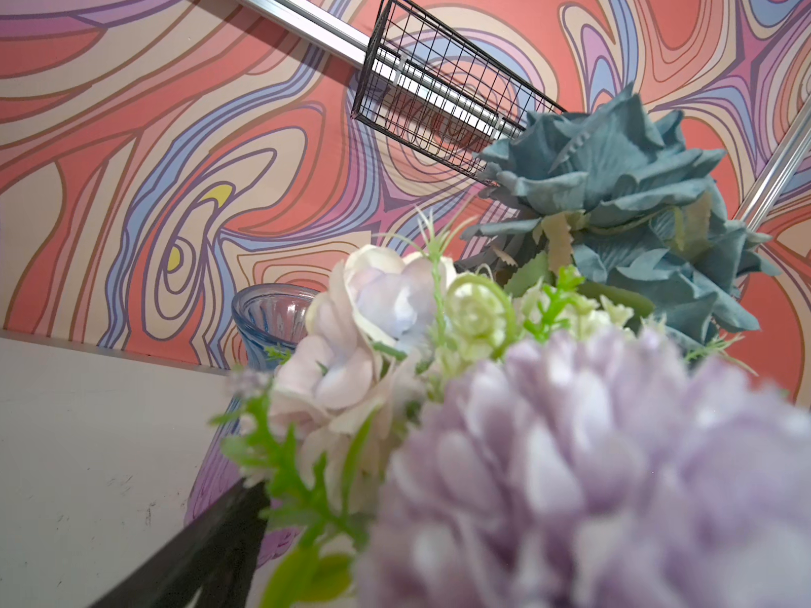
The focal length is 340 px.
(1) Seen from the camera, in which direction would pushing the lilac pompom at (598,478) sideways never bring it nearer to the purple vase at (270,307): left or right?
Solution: right
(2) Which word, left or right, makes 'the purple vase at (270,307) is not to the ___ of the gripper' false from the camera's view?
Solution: left
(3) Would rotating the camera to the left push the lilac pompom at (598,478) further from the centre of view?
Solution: yes
